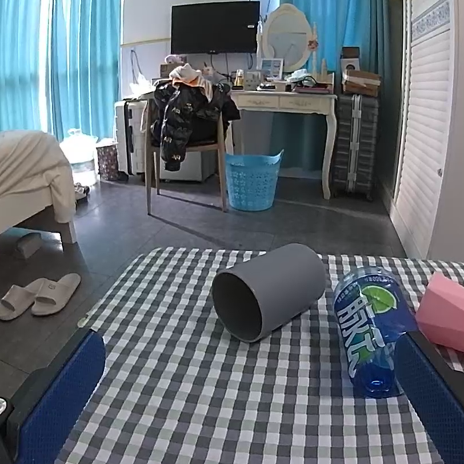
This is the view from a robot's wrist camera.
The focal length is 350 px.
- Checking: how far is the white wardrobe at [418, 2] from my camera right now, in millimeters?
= 1351
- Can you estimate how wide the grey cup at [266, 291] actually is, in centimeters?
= 6.7
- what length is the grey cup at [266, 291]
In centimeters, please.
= 11.7
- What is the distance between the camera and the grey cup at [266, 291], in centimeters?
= 29.9
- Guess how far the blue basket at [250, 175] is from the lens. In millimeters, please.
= 2038
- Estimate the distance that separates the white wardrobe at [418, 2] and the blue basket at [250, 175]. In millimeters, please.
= 1376
